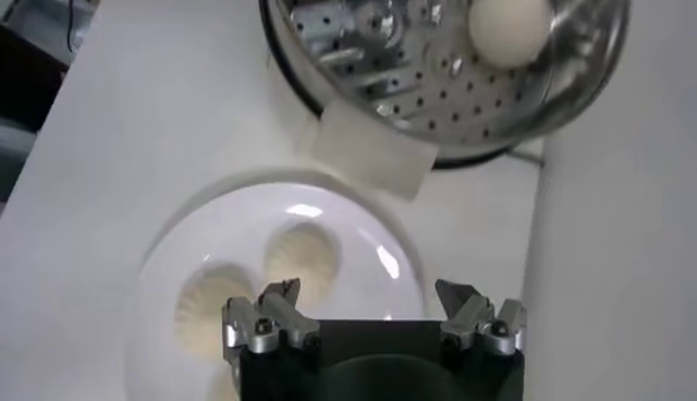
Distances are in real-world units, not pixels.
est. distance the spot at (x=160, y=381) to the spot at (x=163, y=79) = 0.328m.
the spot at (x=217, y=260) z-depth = 0.390m.
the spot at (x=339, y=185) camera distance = 0.440m.
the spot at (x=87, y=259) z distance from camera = 0.368m.
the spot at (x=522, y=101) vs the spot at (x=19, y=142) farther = The spot at (x=19, y=142).
